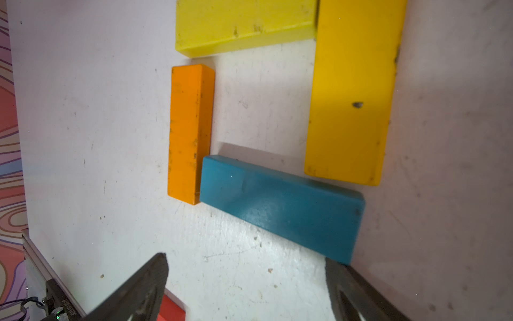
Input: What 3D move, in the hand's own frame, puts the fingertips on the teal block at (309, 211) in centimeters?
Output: right by 2.8; up by 2.7; forward by 0.7
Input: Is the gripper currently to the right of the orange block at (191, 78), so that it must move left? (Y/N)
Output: Y
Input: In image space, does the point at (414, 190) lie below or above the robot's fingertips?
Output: above
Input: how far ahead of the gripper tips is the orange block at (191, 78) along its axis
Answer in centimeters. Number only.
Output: 6.4
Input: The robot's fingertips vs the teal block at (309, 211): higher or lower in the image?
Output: lower
